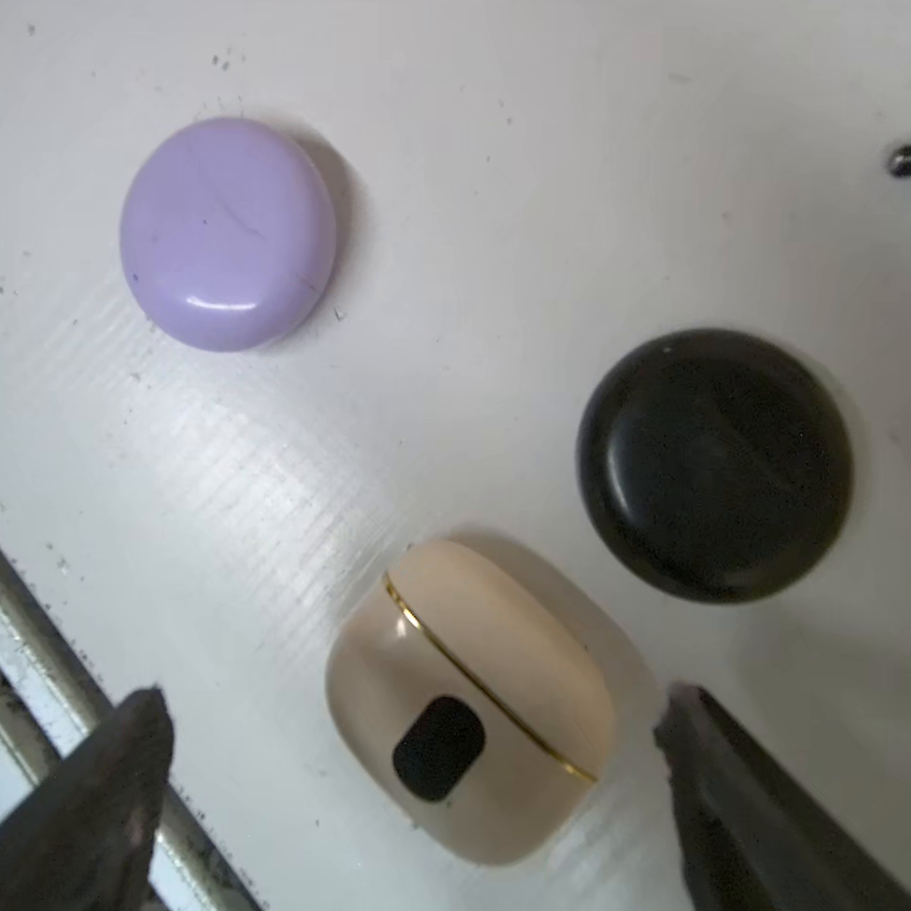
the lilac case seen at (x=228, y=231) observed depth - 0.134 meters
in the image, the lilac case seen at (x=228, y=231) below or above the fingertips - above
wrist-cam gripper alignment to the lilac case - left 0.038 meters; up 0.051 meters
